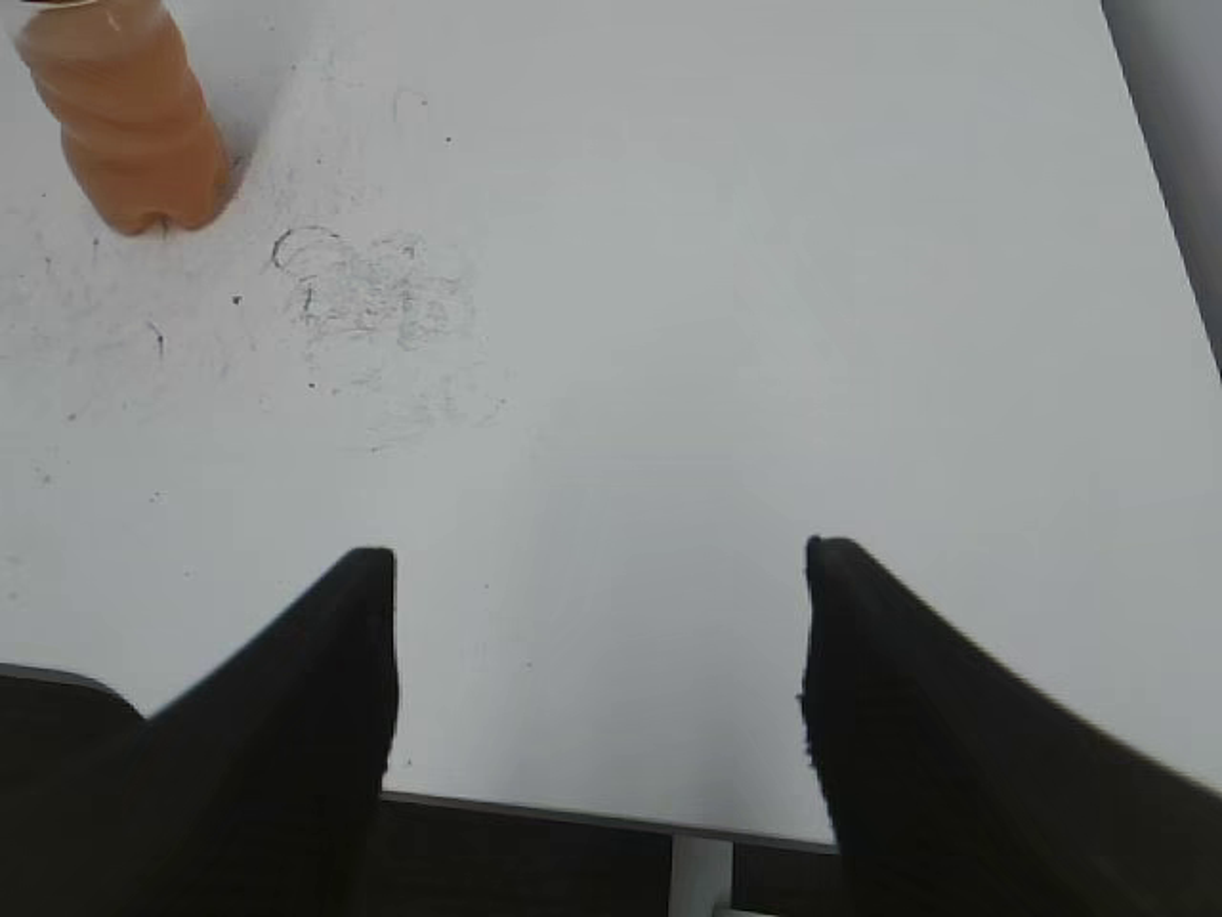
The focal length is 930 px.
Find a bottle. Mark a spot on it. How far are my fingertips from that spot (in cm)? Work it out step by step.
Where the fingertips would meet: at (605, 620), depth ≈ 12.1 cm
Bottle: at (107, 65), depth ≈ 33.9 cm
Forward = object depth − fingertip depth = 33.9 − 12.1 = 21.8 cm
Right of the fingertips ≈ -18.1 cm
Down from the fingertips ≈ -15.4 cm
Total distance = √(forward² + right² + down²) = √(21.8² + (-18.1)² + (-15.4)²) = 32.2 cm
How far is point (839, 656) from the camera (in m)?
0.10
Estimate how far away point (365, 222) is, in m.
0.42
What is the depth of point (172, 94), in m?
0.36
